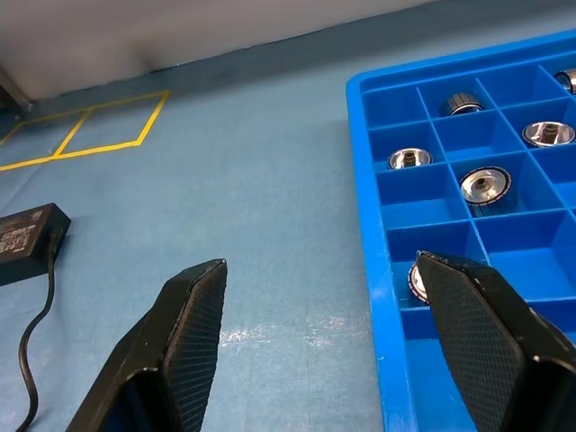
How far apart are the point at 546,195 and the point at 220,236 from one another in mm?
256

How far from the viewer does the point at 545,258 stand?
0.215m

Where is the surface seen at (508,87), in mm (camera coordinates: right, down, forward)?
(191, -114, 304)

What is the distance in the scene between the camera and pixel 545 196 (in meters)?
0.218

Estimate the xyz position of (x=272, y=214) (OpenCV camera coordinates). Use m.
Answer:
(-0.016, -0.004, 0.338)

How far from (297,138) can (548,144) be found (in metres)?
0.242

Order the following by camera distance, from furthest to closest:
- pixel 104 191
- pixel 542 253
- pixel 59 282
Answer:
pixel 104 191 → pixel 59 282 → pixel 542 253

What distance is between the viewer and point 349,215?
30.6 cm

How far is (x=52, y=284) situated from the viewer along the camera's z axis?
1.079ft

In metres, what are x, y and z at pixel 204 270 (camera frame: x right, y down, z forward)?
(-0.021, 0.013, 0.090)

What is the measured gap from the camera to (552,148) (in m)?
0.232

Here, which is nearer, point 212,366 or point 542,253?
point 212,366

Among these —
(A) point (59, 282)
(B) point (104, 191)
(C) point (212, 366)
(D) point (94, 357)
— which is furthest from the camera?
(B) point (104, 191)

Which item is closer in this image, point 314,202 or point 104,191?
point 314,202

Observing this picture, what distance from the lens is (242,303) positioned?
0.279 meters

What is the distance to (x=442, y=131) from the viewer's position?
28.6 cm

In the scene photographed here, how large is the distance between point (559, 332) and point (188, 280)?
76 millimetres

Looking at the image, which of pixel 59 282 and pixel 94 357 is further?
pixel 59 282

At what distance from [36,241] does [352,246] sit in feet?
1.006

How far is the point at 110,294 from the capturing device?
320 mm

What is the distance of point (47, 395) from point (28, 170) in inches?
15.46

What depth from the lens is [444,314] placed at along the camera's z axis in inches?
3.57

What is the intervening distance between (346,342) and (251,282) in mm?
94
